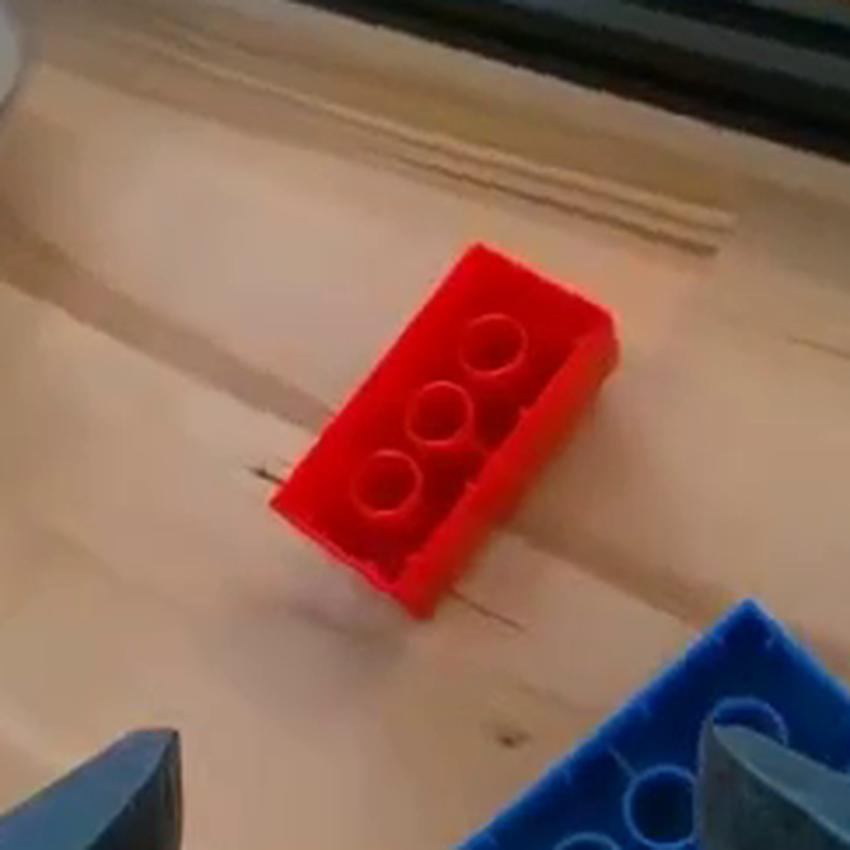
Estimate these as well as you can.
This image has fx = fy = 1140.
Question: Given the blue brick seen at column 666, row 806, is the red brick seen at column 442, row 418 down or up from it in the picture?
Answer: up

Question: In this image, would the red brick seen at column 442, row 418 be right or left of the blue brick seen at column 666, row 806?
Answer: left

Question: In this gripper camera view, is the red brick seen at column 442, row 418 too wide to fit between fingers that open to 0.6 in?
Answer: yes

